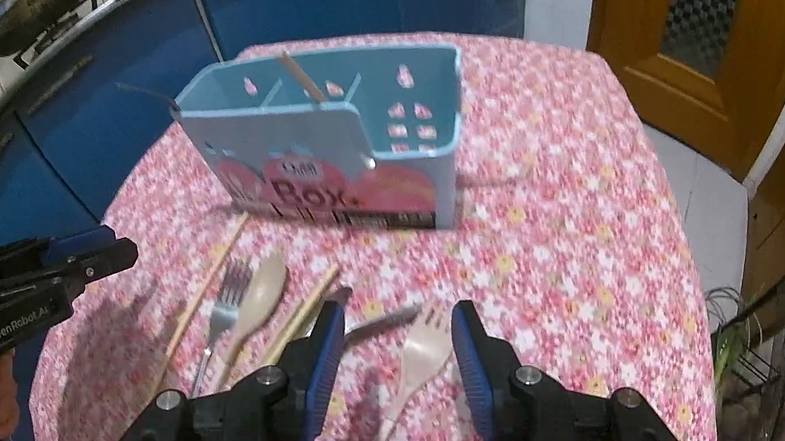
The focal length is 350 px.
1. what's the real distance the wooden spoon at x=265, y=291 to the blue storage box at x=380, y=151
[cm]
about 13.5 cm
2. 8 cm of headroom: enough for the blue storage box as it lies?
no
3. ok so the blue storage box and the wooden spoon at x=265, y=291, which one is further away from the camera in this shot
the blue storage box
